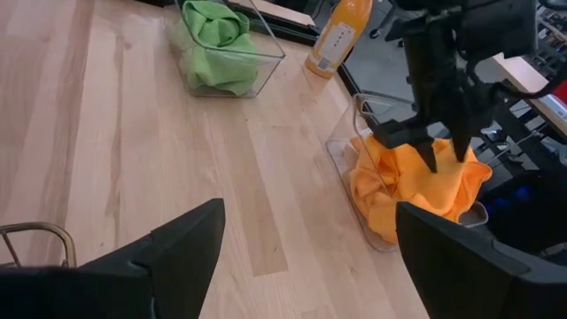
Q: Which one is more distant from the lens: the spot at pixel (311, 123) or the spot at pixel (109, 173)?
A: The spot at pixel (311, 123)
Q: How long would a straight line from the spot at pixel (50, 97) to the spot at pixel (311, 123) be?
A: 0.400m
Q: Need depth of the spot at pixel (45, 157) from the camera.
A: 0.314m
